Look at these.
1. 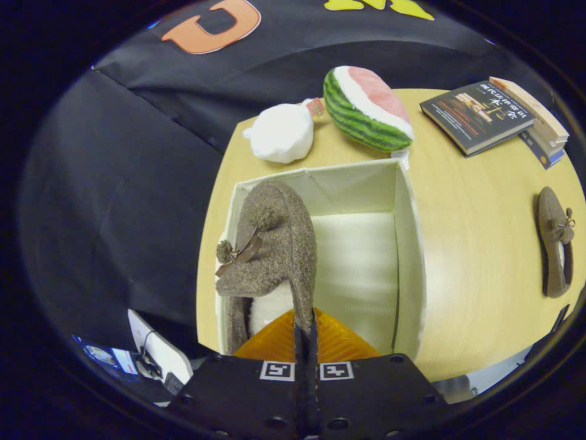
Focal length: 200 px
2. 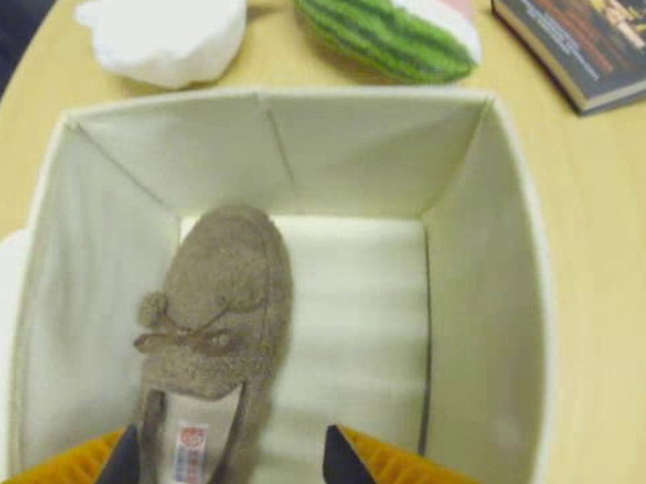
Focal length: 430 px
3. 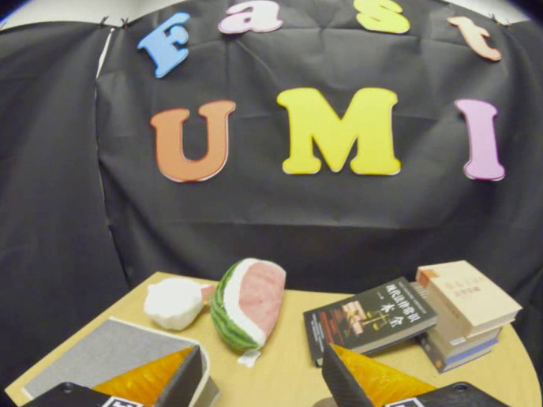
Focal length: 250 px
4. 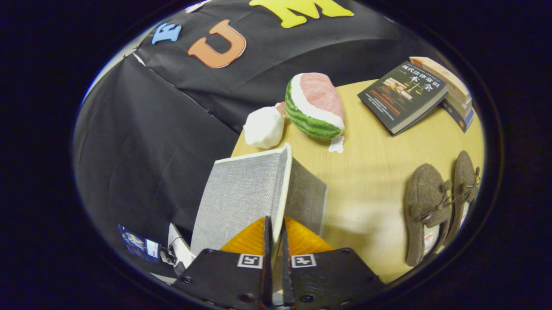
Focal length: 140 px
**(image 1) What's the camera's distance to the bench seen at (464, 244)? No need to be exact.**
~0.22 metres

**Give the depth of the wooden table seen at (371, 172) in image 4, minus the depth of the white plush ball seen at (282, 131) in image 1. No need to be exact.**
-0.09 metres

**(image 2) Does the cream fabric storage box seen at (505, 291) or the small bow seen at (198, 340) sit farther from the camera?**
the small bow

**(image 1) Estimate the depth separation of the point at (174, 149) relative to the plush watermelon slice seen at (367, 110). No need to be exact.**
~0.41 metres

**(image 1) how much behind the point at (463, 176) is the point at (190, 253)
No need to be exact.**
~0.56 metres

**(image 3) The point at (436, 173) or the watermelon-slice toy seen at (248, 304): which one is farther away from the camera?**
the point at (436, 173)

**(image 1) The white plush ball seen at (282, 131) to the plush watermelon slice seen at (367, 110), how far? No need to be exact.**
~0.17 metres

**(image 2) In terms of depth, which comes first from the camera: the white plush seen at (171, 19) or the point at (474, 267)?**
the point at (474, 267)

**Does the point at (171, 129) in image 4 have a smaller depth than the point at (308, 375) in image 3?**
no

